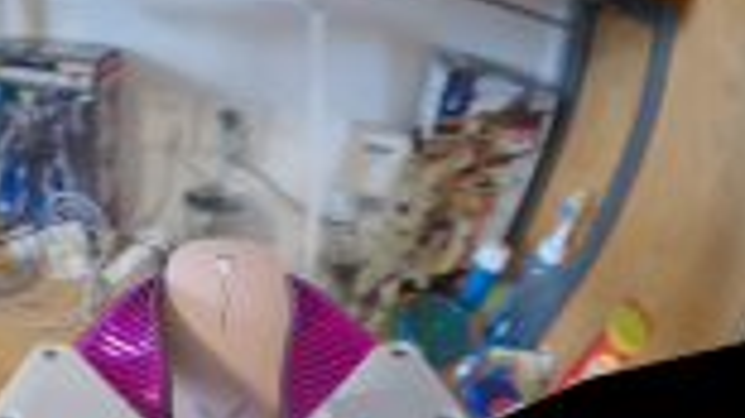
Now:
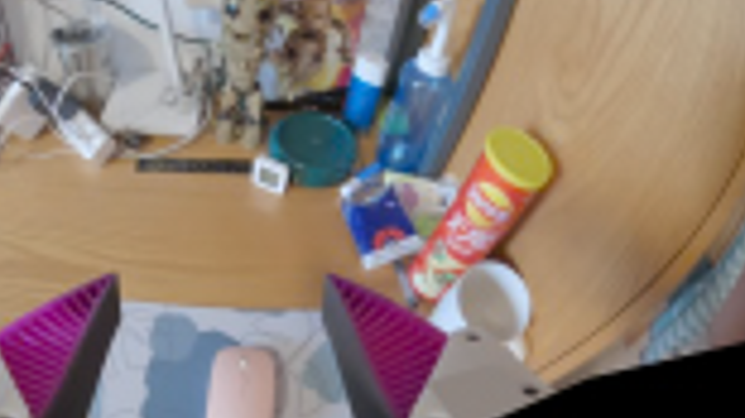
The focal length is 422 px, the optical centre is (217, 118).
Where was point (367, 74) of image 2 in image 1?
[489, 261]
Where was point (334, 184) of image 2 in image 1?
[452, 362]
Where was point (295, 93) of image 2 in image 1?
[416, 277]
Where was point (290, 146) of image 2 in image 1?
[417, 329]
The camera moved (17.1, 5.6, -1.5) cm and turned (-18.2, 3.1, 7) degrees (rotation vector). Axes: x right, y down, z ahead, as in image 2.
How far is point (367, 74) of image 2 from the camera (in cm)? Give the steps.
Match in image 1: (489, 261)
Lens distortion: too large to triangulate
Depth by eye ≈ 55.3 cm
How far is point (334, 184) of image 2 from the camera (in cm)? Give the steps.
Match in image 1: (452, 362)
Lens distortion: too large to triangulate
Depth by eye ≈ 55.0 cm
